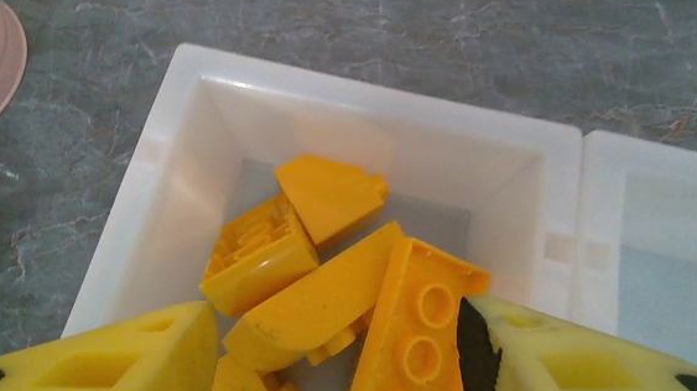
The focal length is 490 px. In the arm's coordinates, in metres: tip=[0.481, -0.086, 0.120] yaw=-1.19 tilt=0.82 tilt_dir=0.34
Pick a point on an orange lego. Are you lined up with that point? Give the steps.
Orange lego: pixel (312, 321)
Going straight down, the gripper lands at: (328, 326)
Gap right in the picture ≈ -0.005 m
Gap up in the picture ≈ 0.001 m
Picture right, in the arm's axes = (cos(yaw), sin(yaw)) = (cos(-1.19), sin(-1.19)) = (0.372, -0.928)
Picture up, in the arm's axes = (-sin(yaw), cos(yaw)) = (0.928, 0.372)
Move = gap right * picture right + gap up * picture up = -0.005 * (0.372, -0.928) + 0.001 * (0.928, 0.372) = (-0.001, 0.005) m
New position = tip + move = (0.481, -0.086) + (-0.001, 0.005) = (0.480, -0.081) m
Length of the move = sqrt((-0.001)^2 + 0.005^2) = 0.005 m
Lined up (within 0.02 m)? 0.005 < 0.02, so yes
